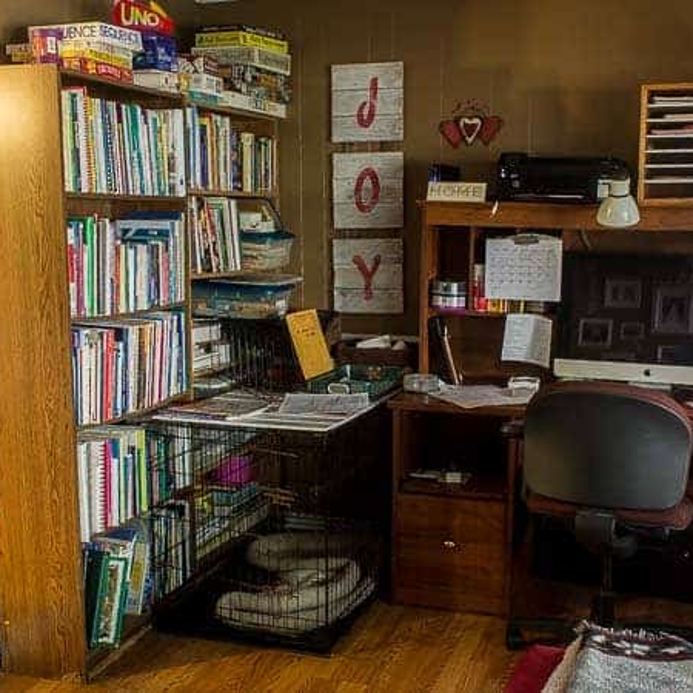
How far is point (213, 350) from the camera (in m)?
3.29
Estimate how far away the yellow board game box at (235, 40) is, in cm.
333.4
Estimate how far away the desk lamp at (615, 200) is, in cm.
289.6
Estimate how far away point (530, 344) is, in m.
3.39
